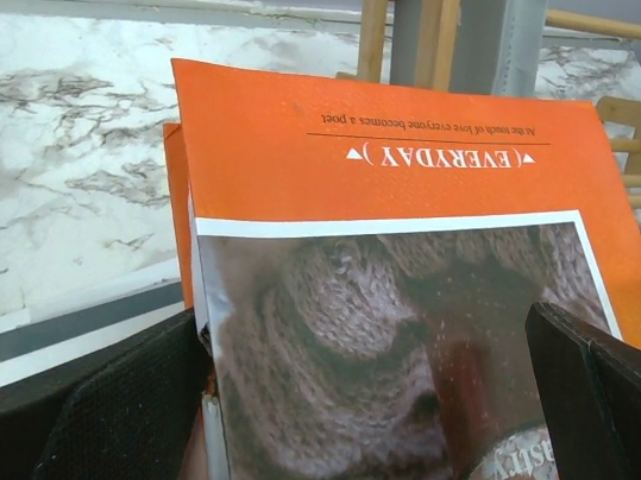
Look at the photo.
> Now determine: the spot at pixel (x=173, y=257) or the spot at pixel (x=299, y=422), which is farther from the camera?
The spot at pixel (x=173, y=257).
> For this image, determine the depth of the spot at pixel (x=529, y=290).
6.6 inches.
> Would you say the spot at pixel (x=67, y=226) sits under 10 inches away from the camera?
No.
